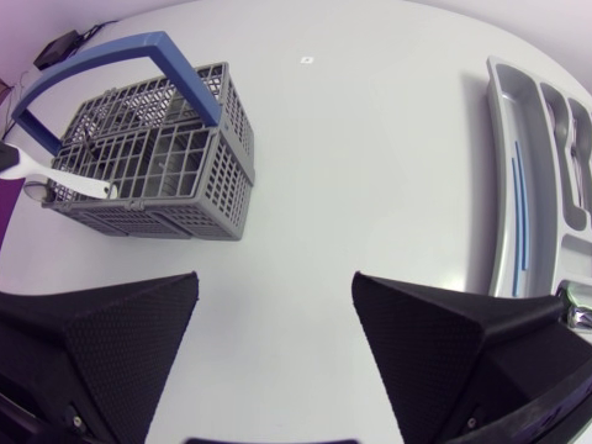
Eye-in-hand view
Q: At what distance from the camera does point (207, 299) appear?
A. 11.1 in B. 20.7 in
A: A.
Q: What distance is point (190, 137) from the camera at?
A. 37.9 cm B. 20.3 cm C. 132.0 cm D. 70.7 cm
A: B.
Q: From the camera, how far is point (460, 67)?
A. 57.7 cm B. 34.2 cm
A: B.
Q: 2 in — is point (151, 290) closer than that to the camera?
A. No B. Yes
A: A.
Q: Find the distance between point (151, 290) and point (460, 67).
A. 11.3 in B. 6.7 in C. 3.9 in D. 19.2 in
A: D.
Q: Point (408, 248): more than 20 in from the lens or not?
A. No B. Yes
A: A.
